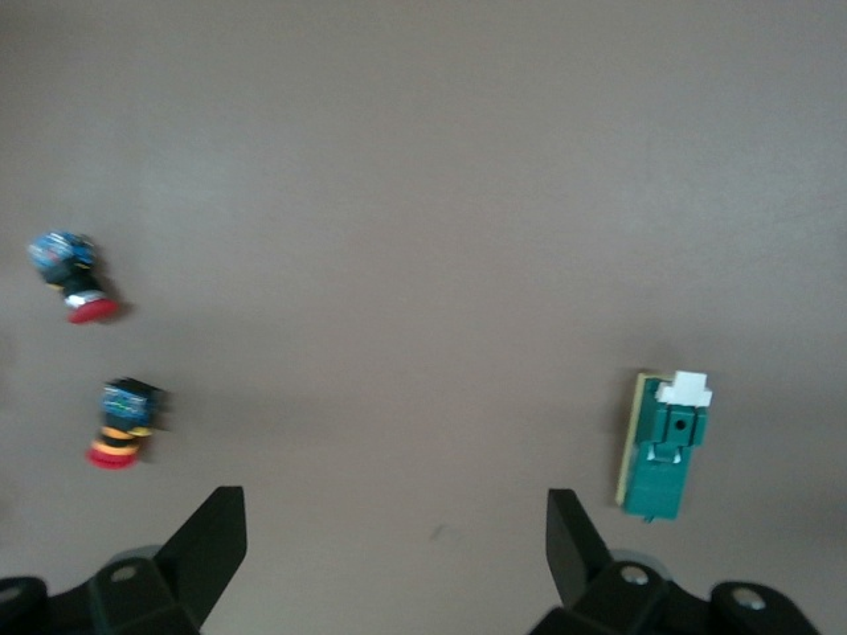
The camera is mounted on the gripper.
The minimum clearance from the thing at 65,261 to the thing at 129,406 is 54 mm.
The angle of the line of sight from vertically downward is 7°.
